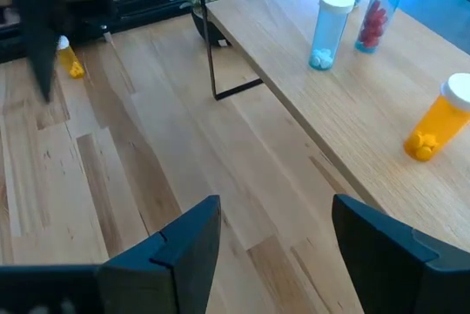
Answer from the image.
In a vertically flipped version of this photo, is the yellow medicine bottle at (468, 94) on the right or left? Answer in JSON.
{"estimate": "right"}
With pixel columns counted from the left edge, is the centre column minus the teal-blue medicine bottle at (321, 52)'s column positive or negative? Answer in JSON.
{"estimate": "negative"}
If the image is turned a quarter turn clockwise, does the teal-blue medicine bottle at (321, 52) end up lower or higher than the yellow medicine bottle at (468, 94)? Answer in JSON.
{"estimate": "higher"}
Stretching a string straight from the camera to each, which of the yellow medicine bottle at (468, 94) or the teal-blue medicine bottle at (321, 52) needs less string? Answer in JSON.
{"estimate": "the yellow medicine bottle"}
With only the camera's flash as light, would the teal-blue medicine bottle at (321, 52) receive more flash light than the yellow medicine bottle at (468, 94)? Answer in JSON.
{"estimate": "no"}
